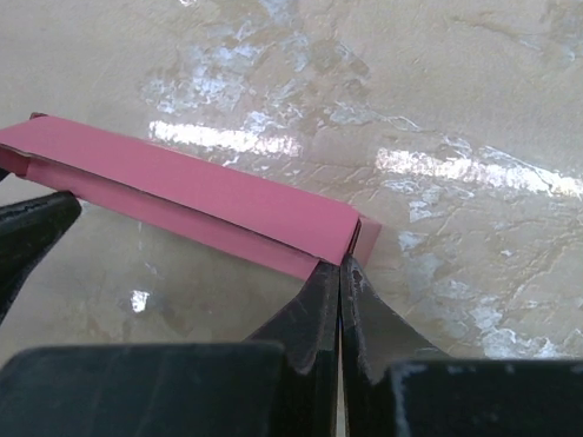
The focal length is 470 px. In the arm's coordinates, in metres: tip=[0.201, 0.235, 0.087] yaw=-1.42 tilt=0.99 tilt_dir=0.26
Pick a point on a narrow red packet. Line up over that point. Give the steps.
Narrow red packet: pixel (278, 226)
Where the gripper would land: (368, 266)
Offset right in the image ≈ -0.017 m
Offset up in the image ≈ 0.013 m
Image right, in the arm's axes = (cos(yaw), sin(yaw)) = (cos(-1.42), sin(-1.42)) = (0.150, -0.989)
Image up, in the arm's axes = (-sin(yaw), cos(yaw)) = (0.989, 0.150)
Move = offset right × image right + offset up × image up = -0.017 × (0.150, -0.989) + 0.013 × (0.989, 0.150) = (0.010, 0.019) m
Target = tip + move = (0.201, 0.235) + (0.010, 0.019) = (0.211, 0.254) m
Distance to move = √(0.010² + 0.019²) = 0.021 m
Lined up to begin with (within 0.02 m)? 0.021 ≥ 0.02, so no
